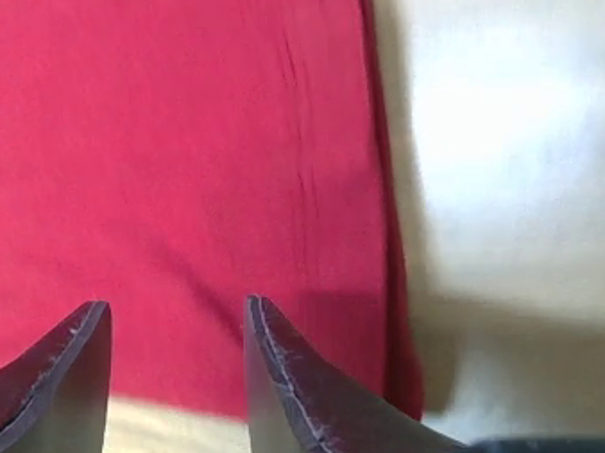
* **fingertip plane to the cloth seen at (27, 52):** 5.1 inches
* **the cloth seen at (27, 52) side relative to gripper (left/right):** left
